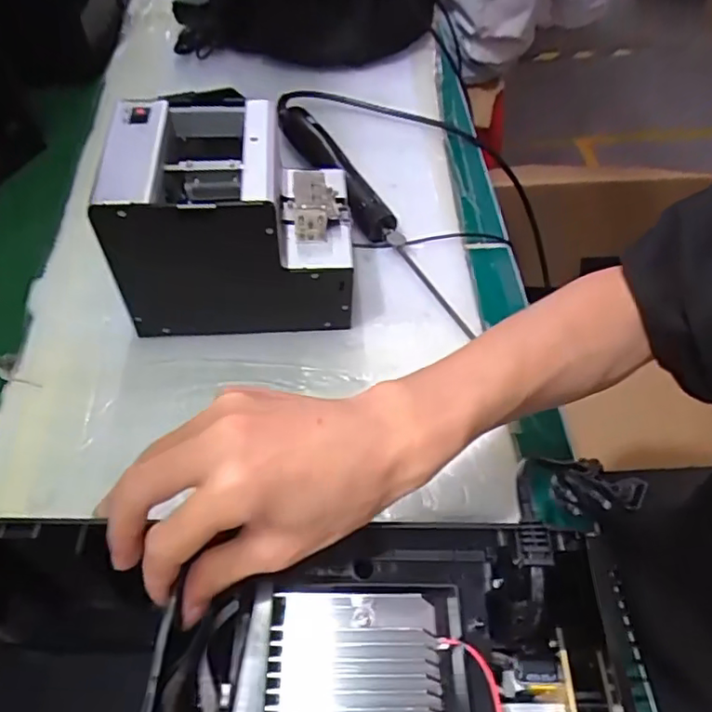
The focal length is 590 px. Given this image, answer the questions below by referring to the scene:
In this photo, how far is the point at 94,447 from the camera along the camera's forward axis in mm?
437

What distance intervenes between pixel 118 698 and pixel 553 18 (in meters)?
2.566

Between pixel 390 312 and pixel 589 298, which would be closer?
pixel 589 298

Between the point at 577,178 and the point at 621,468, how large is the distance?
56.3 centimetres

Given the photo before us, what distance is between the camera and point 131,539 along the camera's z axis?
245 mm

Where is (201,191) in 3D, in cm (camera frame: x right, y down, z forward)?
(-12.1, -12.8, 46.2)

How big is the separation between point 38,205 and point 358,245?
0.401 metres

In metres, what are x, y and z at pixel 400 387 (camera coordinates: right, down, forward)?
(0.021, 0.015, 0.284)

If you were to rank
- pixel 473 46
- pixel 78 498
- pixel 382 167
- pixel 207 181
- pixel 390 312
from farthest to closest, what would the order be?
1. pixel 473 46
2. pixel 382 167
3. pixel 390 312
4. pixel 207 181
5. pixel 78 498

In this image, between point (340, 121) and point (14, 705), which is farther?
point (340, 121)

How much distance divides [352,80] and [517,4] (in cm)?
58.2

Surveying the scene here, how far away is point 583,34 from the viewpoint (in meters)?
2.127

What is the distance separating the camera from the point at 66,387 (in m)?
0.469

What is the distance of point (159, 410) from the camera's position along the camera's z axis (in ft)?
1.516

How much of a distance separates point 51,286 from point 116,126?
170 millimetres

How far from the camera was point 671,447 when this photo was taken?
846 mm

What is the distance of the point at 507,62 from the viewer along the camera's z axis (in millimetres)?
1251

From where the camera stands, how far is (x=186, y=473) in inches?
9.08

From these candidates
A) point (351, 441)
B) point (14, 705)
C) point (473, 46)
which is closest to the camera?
point (351, 441)

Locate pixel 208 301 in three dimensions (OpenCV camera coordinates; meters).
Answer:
(-0.117, -0.043, 0.467)

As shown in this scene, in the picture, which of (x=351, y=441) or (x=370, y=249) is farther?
(x=370, y=249)

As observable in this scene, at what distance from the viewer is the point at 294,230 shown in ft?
1.549

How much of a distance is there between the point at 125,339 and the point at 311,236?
0.597 feet
